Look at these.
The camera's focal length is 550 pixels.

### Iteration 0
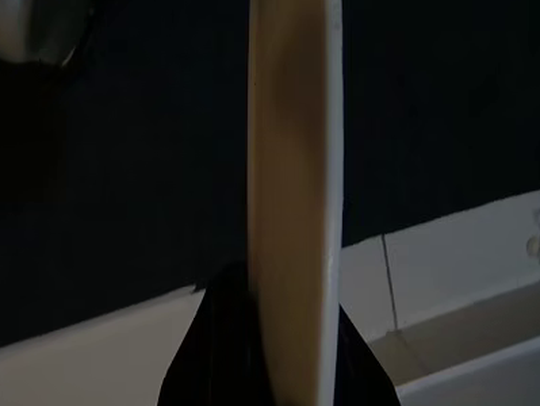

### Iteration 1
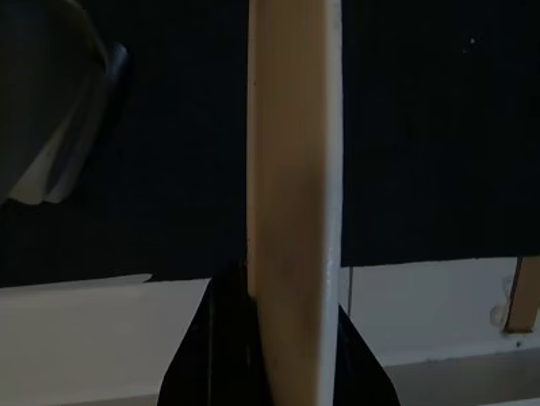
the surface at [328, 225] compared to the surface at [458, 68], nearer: surface at [328, 225]
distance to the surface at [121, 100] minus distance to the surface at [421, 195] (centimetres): -10.0
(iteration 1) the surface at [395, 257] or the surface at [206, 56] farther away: surface at [395, 257]
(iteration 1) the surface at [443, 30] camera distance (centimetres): 61.0
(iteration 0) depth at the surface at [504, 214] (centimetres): 71.6
